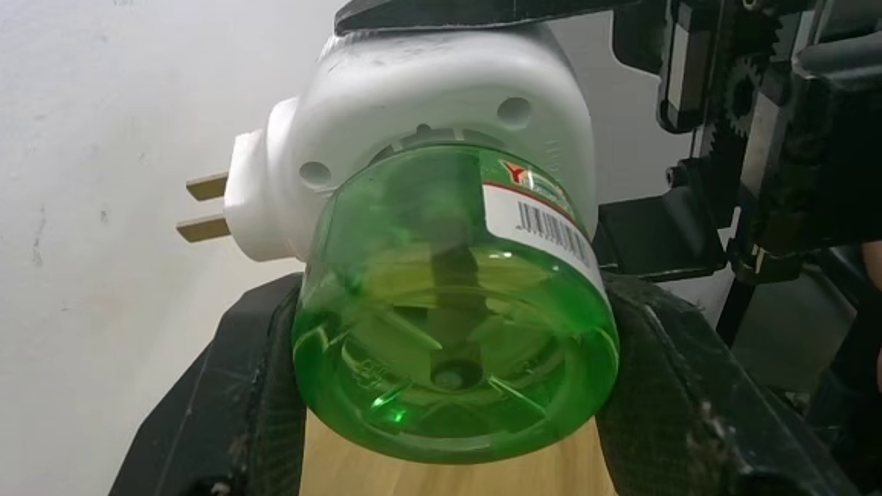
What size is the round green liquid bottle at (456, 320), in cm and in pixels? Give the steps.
Real size ≈ 4.4 cm
Edges: (456, 144), (456, 461)
Size in pixels = 461 − 144 = 317 px
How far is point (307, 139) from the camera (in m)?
0.089
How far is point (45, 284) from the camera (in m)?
0.199
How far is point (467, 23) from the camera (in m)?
0.092
